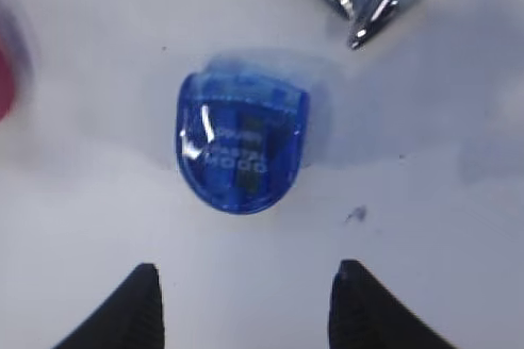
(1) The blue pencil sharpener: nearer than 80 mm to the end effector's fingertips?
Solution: Yes.
